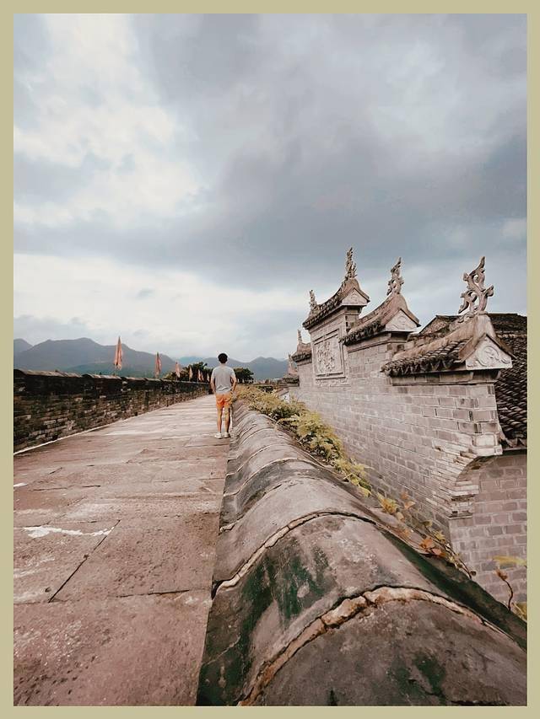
Checking: how far is the decorative roof ornament at (475, 292) from my camera right now? (Unit: cm) Roughly is fine. Say it as you would aloud.
Answer:
three hundred forty-three centimetres
Need the decorative roof ornament at (475, 292)'s length. (Unit: cm) Roughly is fine. Say it as you would aloud.
Answer:
sixty-five centimetres
Width across the decorative roof ornament at (475, 292), please. (Unit: cm) Roughly is fine. Say it as you would aloud.
Answer:
twenty-eight centimetres
